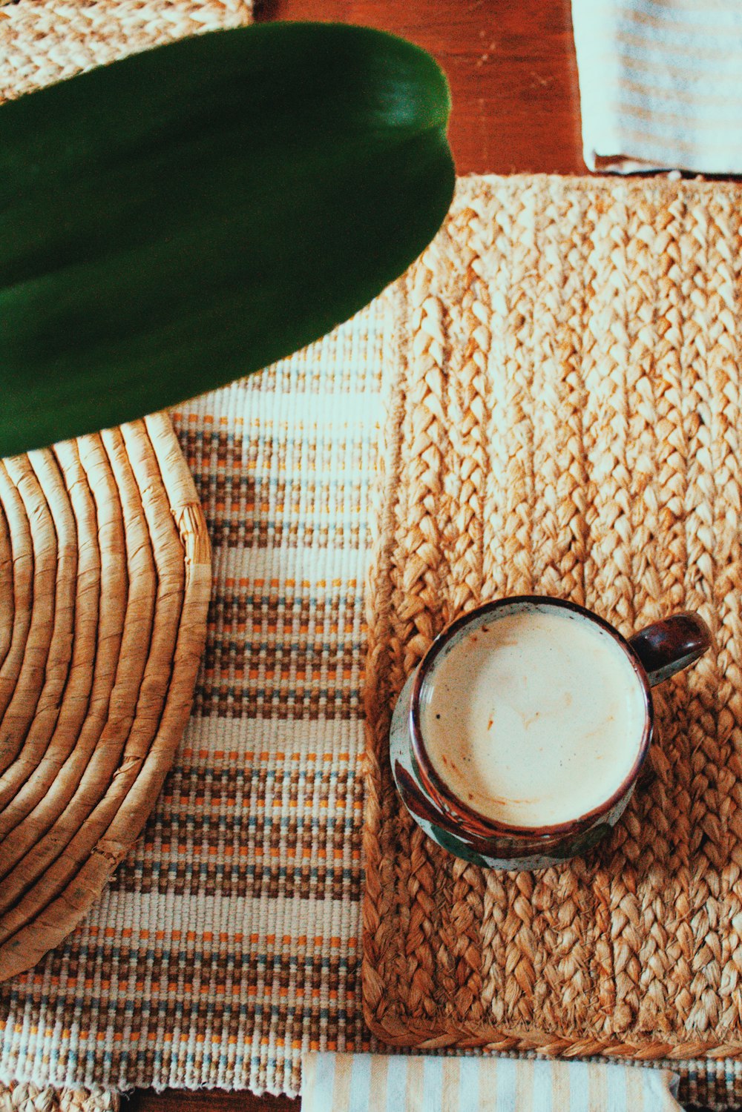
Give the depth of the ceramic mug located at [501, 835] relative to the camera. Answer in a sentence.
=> Measured from the camera, the ceramic mug located at [501, 835] is 0.456 m away.
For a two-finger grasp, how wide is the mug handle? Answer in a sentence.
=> The real-world width of the mug handle is close to 0.019 m.
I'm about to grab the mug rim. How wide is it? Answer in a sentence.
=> The breadth of the mug rim is about 0.087 m.
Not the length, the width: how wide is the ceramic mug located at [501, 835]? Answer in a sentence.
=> The estimated width of the ceramic mug located at [501, 835] is 0.092 m.
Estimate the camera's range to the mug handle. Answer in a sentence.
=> The picture puts the mug handle at a depth of 0.468 m.
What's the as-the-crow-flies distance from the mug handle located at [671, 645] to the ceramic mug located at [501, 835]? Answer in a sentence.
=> The Euclidean distance from the mug handle located at [671, 645] to the ceramic mug located at [501, 835] measures 0.089 m.
